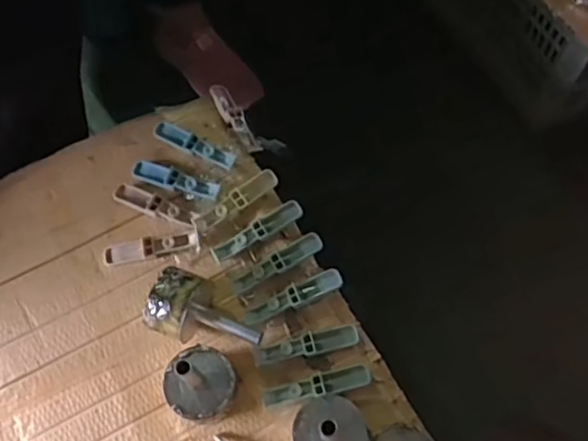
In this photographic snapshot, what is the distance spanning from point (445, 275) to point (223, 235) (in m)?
0.582

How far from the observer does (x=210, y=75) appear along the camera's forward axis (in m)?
1.080

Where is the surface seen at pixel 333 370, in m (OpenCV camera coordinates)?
(0.037, 0.141, 0.569)

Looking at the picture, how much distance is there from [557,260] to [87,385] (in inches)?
48.23

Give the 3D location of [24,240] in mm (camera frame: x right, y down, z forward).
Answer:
(-287, 21, 646)

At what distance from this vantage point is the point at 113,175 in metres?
0.665

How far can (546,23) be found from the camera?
3.522ft

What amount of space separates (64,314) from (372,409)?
31.7 cm

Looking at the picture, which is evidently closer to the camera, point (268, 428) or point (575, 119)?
point (268, 428)

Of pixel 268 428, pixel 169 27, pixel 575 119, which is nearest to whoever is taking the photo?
pixel 268 428

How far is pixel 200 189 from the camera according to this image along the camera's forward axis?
25.50 inches

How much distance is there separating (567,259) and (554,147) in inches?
13.58

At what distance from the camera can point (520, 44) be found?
3.808 feet

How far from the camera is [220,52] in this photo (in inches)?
42.11

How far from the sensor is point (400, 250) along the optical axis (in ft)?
3.784

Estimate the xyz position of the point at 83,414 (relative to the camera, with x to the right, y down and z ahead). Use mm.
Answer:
(-197, 182, 567)

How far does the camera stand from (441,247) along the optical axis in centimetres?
111.8

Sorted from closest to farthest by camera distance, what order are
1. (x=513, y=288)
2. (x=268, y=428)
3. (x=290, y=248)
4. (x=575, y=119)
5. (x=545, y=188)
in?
(x=268, y=428) → (x=290, y=248) → (x=575, y=119) → (x=545, y=188) → (x=513, y=288)

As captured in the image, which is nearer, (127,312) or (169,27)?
(127,312)

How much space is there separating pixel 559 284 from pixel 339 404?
1192 mm

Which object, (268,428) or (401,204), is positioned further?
(401,204)

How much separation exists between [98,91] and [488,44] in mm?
770

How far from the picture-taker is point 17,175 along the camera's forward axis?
68.1 cm
